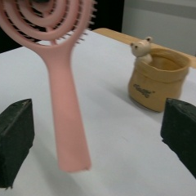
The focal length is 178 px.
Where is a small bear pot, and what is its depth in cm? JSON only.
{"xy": [157, 79], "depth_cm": 24.9}
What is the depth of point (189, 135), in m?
0.08
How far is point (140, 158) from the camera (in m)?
0.22
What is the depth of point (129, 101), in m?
0.31
